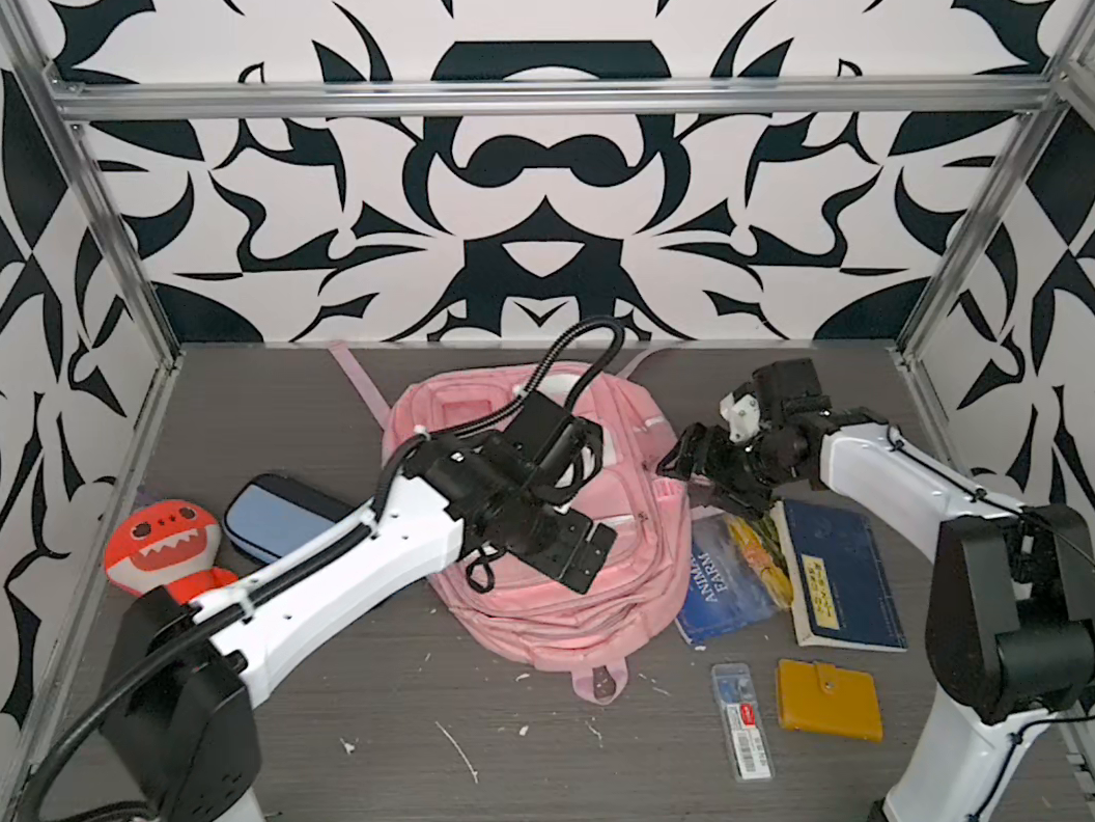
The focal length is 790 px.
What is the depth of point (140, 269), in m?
1.160
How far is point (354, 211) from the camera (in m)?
1.107
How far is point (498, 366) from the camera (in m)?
1.141
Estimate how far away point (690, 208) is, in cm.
111.2
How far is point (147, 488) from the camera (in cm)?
109.5
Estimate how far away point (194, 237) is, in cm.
114.5
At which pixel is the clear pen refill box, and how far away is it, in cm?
(740, 716), 85.5 cm
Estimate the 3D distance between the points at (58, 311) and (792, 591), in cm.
98.2
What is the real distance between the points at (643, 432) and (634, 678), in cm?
34.3
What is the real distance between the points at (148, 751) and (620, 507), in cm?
63.2
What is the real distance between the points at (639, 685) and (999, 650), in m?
0.445
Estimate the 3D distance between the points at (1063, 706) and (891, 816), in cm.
19.9
